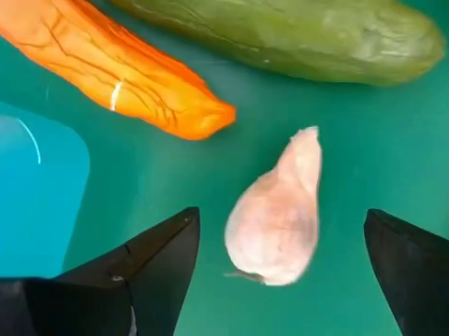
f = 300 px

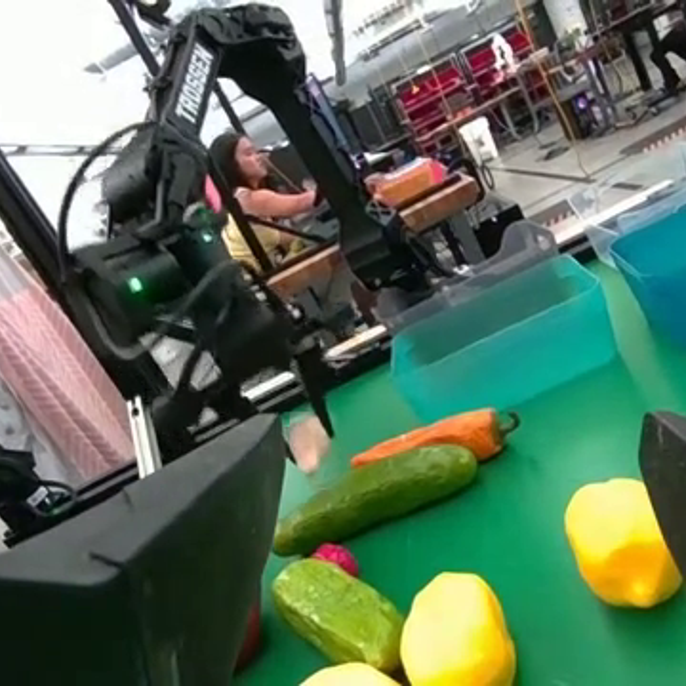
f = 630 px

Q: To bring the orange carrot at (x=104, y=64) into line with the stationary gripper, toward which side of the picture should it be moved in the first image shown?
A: right
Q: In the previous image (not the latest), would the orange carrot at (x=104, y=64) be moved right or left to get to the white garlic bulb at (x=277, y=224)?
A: right
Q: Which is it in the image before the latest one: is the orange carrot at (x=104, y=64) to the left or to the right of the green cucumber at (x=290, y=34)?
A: left
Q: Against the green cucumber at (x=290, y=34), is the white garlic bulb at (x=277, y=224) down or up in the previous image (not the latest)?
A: down
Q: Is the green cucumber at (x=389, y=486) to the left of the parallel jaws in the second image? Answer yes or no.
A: Yes
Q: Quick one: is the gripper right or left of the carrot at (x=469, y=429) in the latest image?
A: left
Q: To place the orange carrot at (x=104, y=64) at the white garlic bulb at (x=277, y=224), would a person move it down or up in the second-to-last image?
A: down
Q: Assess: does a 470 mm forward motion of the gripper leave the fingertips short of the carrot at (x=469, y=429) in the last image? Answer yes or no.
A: No
